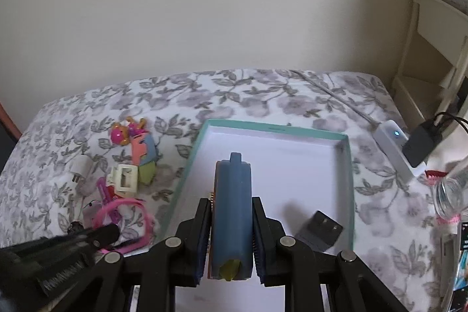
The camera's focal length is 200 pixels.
> Please estimate how far the blue block at pixel [232, 208] lies from the black charger at pixel [321, 230]. Use cm. Format: JSON
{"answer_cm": 13.6}
> Teleop here, how wide is the blue block at pixel [232, 208] so I can set the jaws, in cm? Format: JSON
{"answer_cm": 2.1}
> Give me the depth of the blue block at pixel [232, 208]. Use cm. Format: JSON
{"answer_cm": 9.9}
